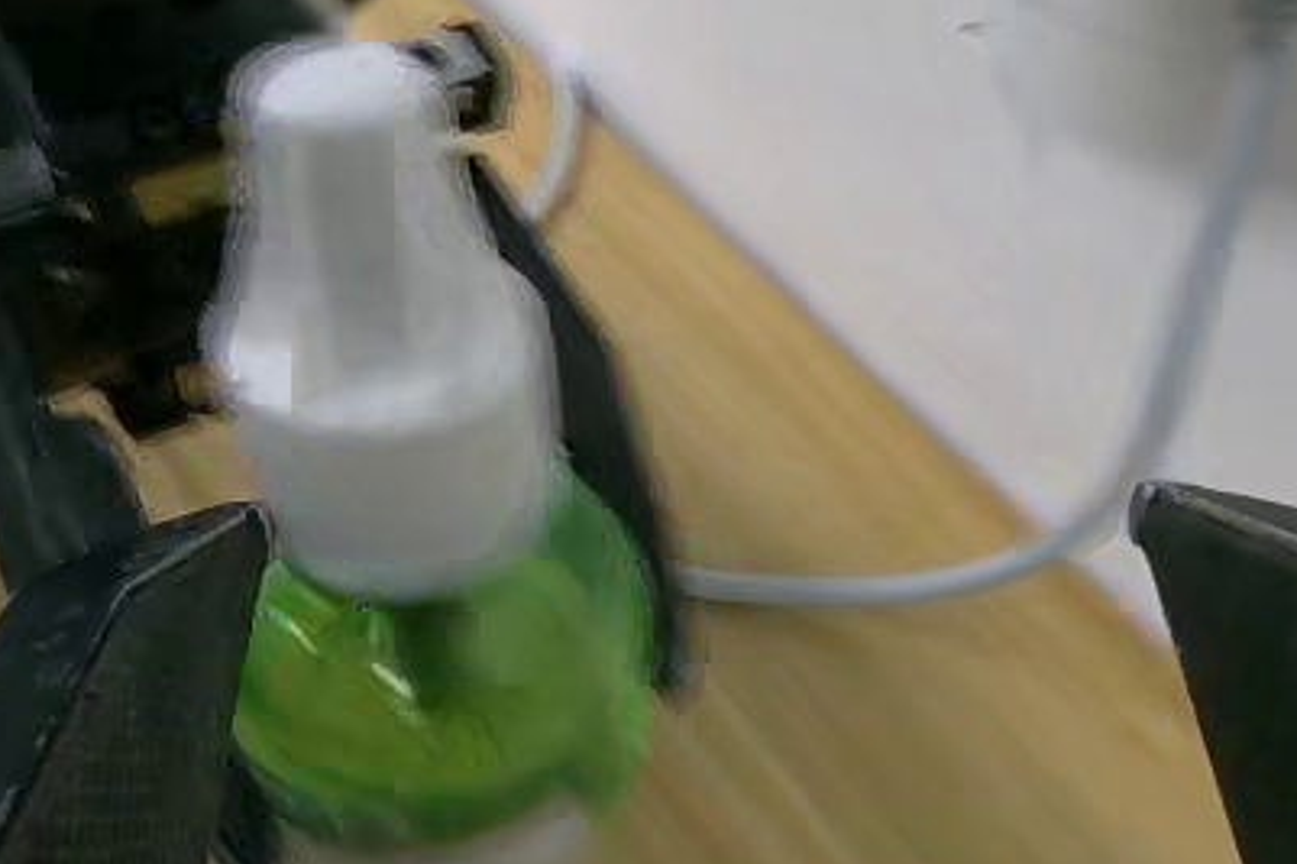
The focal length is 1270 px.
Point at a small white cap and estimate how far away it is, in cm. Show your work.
Pixel: (383, 347)
Edges: (225, 368), (514, 276)
Apparent size = √((514 - 225)² + (368 - 276)²) = 303 px
Physical size ≈ 2.4 cm
Depth = focal length · physical size / apparent size = 1270 · 2.4 / 303 = 10.1 cm
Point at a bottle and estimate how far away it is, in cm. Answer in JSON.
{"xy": [447, 677], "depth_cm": 11.5}
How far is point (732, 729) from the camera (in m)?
0.311
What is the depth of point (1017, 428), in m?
0.346
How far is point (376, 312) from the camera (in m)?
0.097
